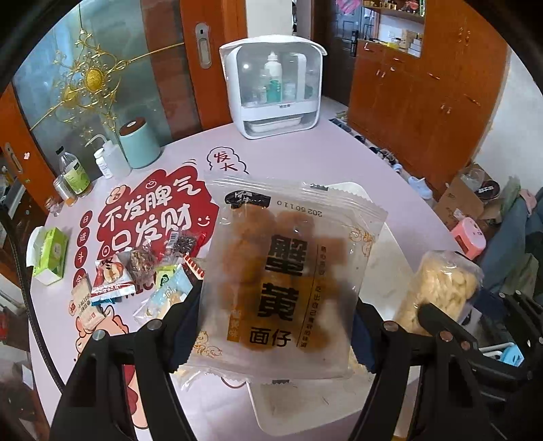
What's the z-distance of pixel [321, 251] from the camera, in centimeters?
From the viewpoint of this photo, pixel [321, 251] is 9.3cm away.

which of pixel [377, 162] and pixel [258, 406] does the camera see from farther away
Comparing pixel [258, 406] and pixel [377, 162], the more distant object is pixel [377, 162].

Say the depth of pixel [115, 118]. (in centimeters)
From the lens, pixel [115, 118] is about 46.1cm away.

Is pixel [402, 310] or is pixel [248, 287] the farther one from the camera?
Of pixel [402, 310] and pixel [248, 287], the one sitting further away is pixel [402, 310].

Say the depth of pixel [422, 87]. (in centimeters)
In camera coordinates, pixel [422, 87] has a depth of 100.9cm.

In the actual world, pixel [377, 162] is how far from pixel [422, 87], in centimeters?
The segment joining pixel [377, 162] and pixel [422, 87] has a length of 139.2cm.

